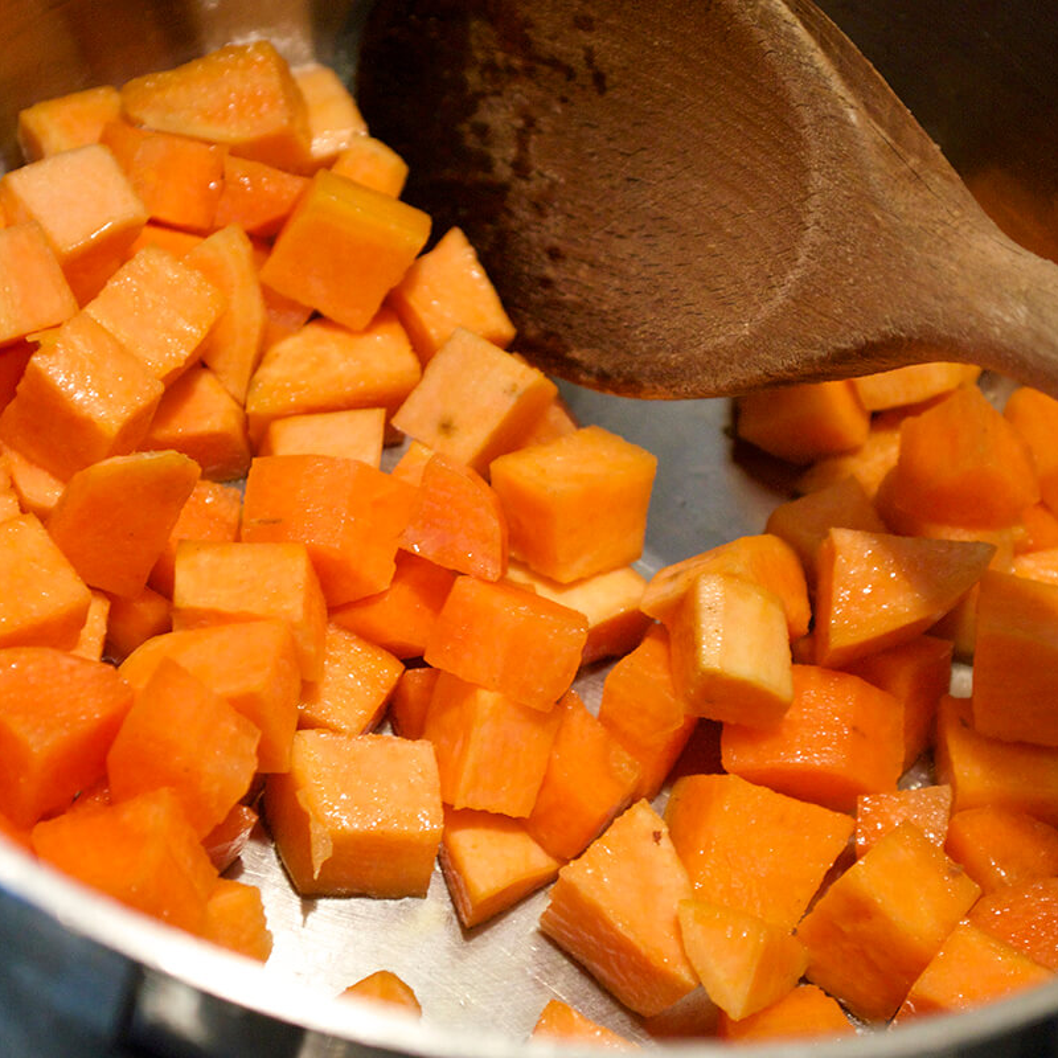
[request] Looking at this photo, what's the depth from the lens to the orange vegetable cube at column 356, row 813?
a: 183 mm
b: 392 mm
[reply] a
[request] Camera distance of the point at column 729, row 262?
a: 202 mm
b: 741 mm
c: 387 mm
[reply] a
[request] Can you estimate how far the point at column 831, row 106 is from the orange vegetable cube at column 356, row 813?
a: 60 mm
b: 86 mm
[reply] b
